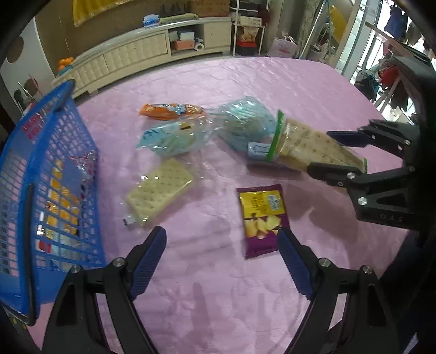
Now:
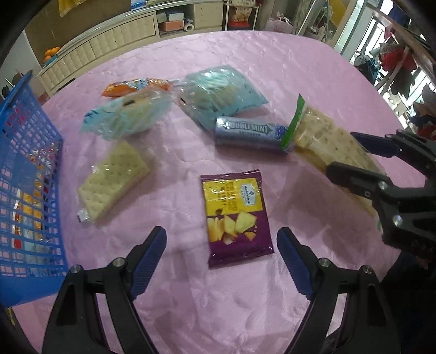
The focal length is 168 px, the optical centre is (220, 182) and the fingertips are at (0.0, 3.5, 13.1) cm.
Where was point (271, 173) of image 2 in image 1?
[289, 186]
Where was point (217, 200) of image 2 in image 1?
[251, 206]
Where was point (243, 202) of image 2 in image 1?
[270, 208]
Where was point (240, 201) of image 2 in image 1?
[268, 207]
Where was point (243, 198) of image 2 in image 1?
[270, 205]
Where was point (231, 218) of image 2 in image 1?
[262, 219]
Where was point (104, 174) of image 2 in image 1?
[154, 184]
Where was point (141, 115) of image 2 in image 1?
[195, 138]
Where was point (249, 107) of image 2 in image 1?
[270, 134]
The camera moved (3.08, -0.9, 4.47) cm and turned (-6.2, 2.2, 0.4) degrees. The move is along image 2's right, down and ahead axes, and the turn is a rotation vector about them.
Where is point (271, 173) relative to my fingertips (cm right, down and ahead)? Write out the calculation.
Match in image 1: (289, 186)
Lens distortion: too large to triangulate
Depth: about 16.4 cm
Right of the camera: about 5.1 cm
Down from the camera: about -1.0 cm
Offset = (right, down, depth) - fingertips = (5.1, -1.0, 16.4) - (0.0, 3.5, 13.1) = (5.1, -4.5, 3.3) cm
Is that point where the fingertips would close? no
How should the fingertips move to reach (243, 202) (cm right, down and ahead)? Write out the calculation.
Match in image 1: (270, 208)
Lens distortion: too large to triangulate
Depth: about 13.8 cm
Right of the camera = (x - centre x) * depth / focal length = (243 - 220) * 13.8 / 168 = 1.9 cm
Down from the camera = (y - centre y) * depth / focal length = (202 - 182) * 13.8 / 168 = 1.6 cm
Offset = (right, down, depth) - fingertips = (1.9, 1.6, 13.8) - (0.0, 3.5, 13.1) = (1.9, -1.9, 0.7) cm
Is that point where the fingertips would close? maybe
